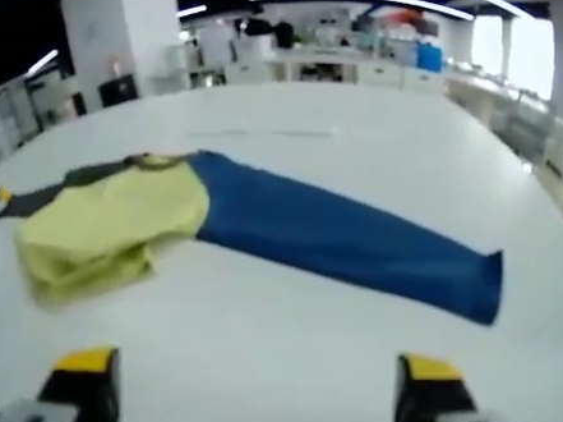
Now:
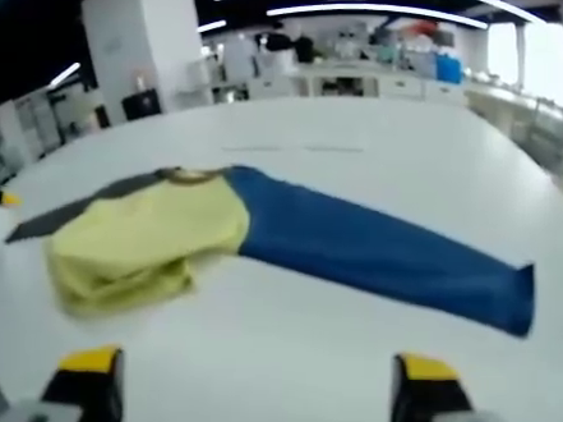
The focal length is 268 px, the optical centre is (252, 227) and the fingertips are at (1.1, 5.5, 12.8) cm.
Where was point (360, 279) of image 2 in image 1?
[319, 264]
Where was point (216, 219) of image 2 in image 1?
[177, 204]
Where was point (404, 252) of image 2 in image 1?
[365, 237]
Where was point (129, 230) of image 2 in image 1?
[94, 217]
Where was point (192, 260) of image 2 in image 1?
[152, 245]
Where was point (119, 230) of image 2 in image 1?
[84, 217]
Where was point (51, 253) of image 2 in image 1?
[21, 242]
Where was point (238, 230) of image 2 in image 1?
[197, 215]
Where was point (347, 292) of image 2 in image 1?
[304, 277]
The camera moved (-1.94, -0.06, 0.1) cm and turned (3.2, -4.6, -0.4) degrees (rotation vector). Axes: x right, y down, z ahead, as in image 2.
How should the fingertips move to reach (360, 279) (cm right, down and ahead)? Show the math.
Match in image 1: (319, 264)
Lens distortion: too large to triangulate
Estimated depth ~ 21.6 cm
Right of the camera ~ 9.4 cm
Down from the camera ~ 4.5 cm
Offset = (right, down, depth) - fingertips = (9.4, 4.5, 21.6) - (1.1, 5.5, 12.8) = (8.3, -1.0, 8.8) cm
If I closed now, would that point be between the fingertips? no
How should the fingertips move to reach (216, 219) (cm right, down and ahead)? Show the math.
Match in image 1: (177, 204)
Lens distortion: too large to triangulate
Estimated depth ~ 32.2 cm
Right of the camera = (x - centre x) * depth / focal length = (216 - 252) * 32.2 / 268 = -4.3 cm
Down from the camera = (y - centre y) * depth / focal length = (219 - 227) * 32.2 / 268 = -1.0 cm
Offset = (right, down, depth) - fingertips = (-4.3, -1.0, 32.2) - (1.1, 5.5, 12.8) = (-5.4, -6.5, 19.4) cm
If I closed now, would that point be between the fingertips? no
